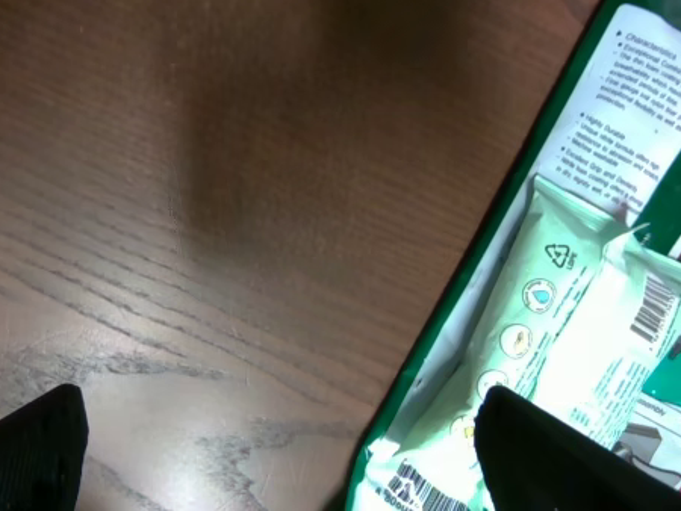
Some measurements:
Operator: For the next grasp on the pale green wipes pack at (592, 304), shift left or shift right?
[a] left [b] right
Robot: [b]
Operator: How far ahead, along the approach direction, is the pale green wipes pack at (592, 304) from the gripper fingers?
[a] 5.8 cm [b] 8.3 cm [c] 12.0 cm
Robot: [b]
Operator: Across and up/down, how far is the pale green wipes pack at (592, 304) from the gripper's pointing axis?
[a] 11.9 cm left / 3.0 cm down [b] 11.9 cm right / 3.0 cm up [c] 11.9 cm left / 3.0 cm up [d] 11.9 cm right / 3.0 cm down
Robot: [d]
